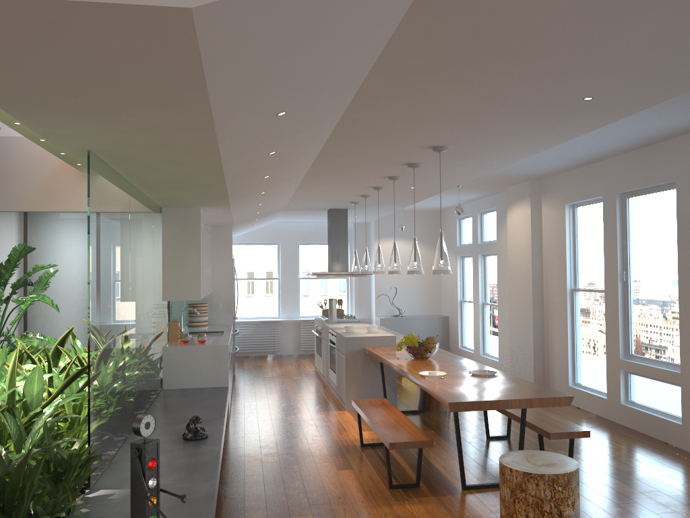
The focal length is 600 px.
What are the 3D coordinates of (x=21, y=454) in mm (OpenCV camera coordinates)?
(-1609, 972, 2976)

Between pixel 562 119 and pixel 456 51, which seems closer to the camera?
pixel 456 51

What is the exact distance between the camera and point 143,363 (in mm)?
5075

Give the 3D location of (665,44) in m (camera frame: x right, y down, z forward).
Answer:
(1.38, -0.92, 2.57)

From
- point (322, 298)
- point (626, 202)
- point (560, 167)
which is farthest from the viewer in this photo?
point (322, 298)

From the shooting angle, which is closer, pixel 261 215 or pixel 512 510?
pixel 512 510

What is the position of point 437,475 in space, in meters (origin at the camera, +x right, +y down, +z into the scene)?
(0.71, 1.65, 4.58)

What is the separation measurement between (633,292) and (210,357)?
4349mm

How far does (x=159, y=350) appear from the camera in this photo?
6.05 metres

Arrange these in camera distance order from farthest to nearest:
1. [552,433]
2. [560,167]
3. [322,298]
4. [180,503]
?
[322,298] > [560,167] > [552,433] > [180,503]

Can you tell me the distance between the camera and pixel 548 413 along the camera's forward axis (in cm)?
489

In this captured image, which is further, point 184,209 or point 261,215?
point 261,215

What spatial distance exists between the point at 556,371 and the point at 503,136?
398 centimetres

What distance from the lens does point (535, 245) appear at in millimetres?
7617

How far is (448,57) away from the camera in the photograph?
2708 mm

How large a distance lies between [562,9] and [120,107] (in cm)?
181

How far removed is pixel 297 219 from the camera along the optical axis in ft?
35.3

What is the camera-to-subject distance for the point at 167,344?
6426mm

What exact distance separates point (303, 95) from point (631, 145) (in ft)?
12.8

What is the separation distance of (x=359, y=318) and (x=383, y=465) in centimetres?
673

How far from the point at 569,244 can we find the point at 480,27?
516 cm

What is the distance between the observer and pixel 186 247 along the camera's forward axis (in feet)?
20.6

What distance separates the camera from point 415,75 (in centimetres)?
294
